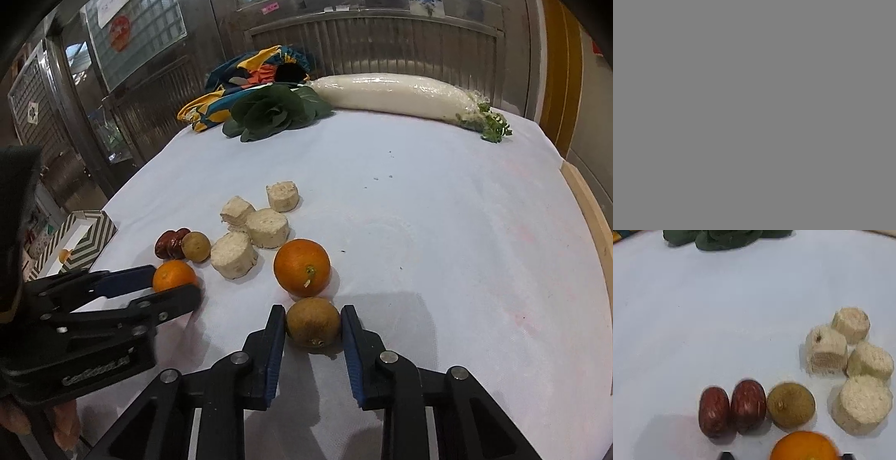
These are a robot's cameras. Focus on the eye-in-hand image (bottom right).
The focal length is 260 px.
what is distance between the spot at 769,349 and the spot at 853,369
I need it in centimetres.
5.8 cm

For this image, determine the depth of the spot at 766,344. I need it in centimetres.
17.7 cm

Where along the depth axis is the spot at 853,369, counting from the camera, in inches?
5.8 in

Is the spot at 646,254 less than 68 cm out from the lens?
yes

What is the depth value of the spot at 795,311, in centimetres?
20.1 cm

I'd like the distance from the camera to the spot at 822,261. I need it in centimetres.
26.3 cm

